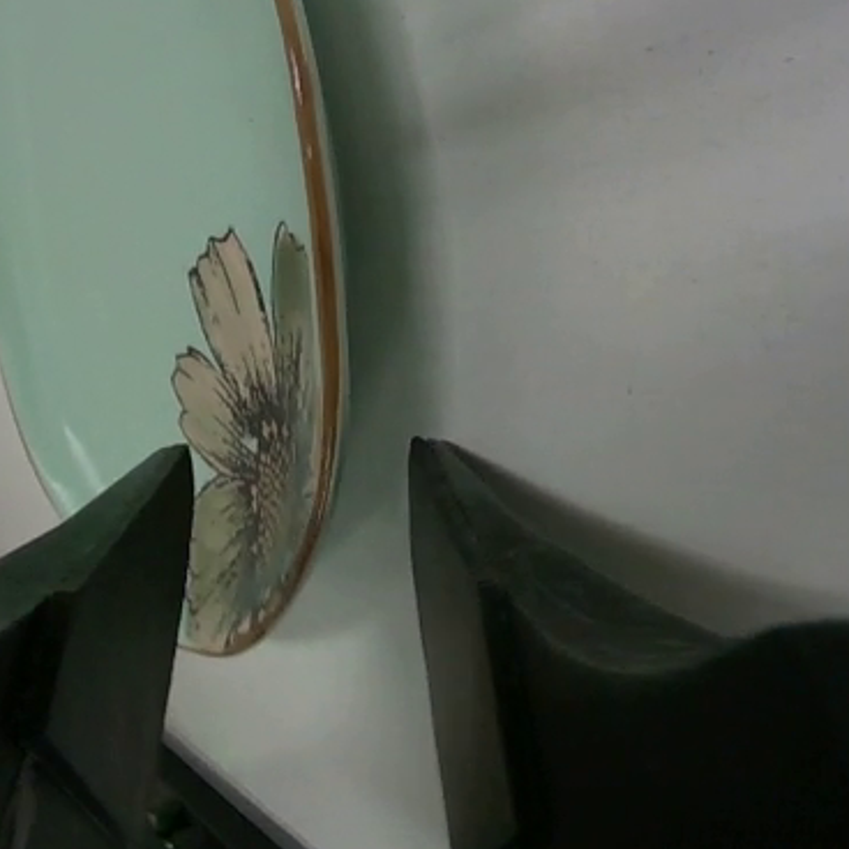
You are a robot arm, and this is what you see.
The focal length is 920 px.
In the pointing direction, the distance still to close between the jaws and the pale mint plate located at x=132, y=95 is 93 mm.
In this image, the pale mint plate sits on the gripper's left.
